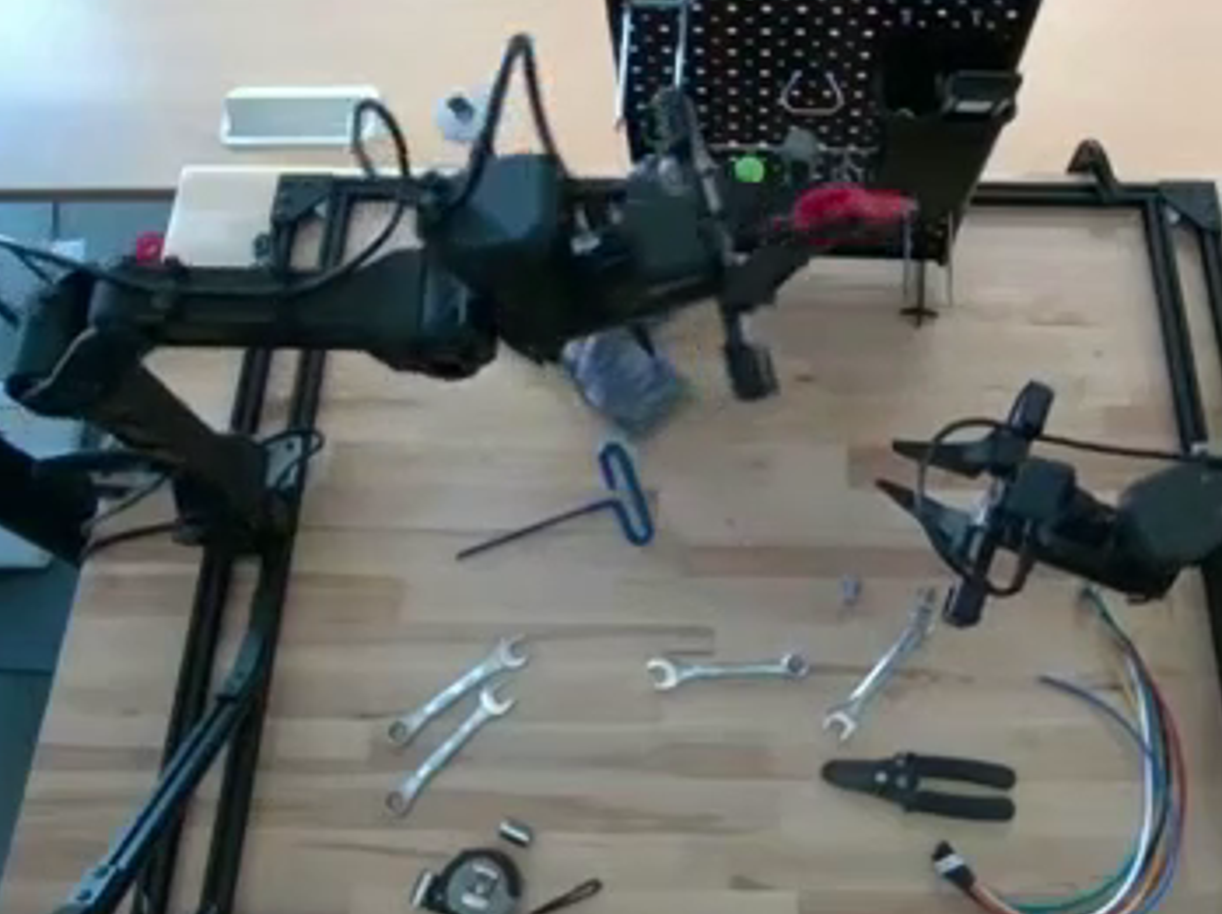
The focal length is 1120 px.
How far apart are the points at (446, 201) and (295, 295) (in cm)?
13.4
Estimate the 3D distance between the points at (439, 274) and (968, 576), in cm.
40.0
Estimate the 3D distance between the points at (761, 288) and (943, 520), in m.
0.266
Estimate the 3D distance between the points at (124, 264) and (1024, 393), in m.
0.586
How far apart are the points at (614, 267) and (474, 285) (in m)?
0.078
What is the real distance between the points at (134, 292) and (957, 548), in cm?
54.1
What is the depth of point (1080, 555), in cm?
77.0
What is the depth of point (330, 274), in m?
0.657
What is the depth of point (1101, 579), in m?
0.777
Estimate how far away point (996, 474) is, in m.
0.806
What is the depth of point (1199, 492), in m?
0.706
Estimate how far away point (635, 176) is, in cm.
57.6
